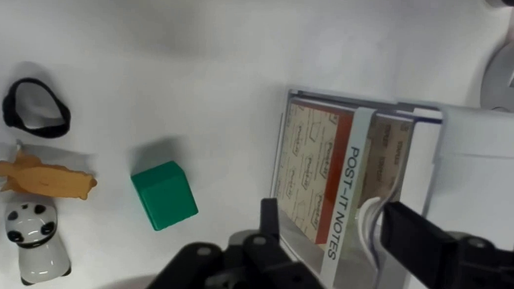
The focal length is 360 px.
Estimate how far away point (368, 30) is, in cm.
28.8
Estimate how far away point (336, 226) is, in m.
0.20
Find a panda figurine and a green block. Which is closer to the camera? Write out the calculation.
Panda figurine: at (31, 216), depth ≈ 19.8 cm
Green block: at (160, 183), depth ≈ 21.9 cm
Comparison: 19.8 < 21.9
Answer: panda figurine
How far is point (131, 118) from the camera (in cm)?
22.5
